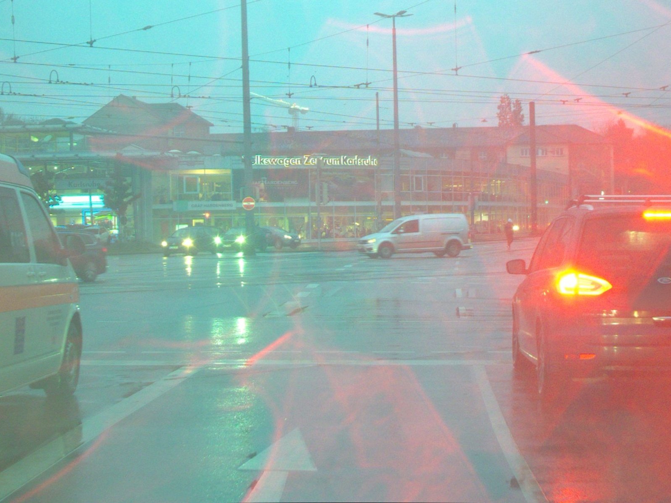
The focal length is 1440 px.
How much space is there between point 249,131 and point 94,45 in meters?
47.6

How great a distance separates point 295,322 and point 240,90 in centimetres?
1108

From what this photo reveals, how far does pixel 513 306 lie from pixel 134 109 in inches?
372

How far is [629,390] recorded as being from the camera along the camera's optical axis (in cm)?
1174

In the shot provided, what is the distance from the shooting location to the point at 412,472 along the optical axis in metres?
9.07

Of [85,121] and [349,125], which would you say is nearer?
[85,121]

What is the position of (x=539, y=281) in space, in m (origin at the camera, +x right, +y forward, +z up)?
(1.68, 11.84, -0.25)

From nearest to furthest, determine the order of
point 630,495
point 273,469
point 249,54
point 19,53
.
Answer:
point 273,469
point 630,495
point 19,53
point 249,54

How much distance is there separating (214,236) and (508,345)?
183ft

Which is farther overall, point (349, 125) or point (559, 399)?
point (349, 125)

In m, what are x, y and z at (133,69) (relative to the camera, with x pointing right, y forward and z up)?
(-2.79, 19.90, 2.50)

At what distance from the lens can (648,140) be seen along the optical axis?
65.8 ft

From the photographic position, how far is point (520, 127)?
2027 cm

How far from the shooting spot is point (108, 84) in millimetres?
19745

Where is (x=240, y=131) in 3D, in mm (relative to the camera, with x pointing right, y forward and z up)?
(-4443, 67280, 5586)

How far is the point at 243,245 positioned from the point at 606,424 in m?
55.8

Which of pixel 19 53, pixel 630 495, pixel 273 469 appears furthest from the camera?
pixel 19 53

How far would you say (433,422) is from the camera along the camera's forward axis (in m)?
11.8

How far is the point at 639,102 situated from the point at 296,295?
1897 inches

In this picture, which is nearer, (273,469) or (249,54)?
(273,469)

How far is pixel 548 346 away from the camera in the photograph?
11.8 metres

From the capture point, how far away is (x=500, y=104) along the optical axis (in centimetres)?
2033

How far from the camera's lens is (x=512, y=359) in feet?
38.9
